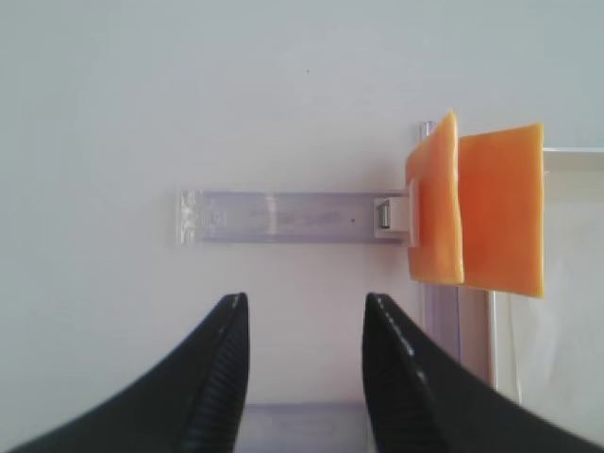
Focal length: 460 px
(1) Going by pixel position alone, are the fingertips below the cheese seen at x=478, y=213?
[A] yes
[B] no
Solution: A
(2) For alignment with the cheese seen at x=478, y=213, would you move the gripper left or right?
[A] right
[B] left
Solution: A
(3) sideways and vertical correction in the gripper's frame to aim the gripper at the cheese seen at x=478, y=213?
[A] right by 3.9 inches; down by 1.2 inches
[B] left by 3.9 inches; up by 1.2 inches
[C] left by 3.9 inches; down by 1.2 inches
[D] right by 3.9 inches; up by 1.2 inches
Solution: A
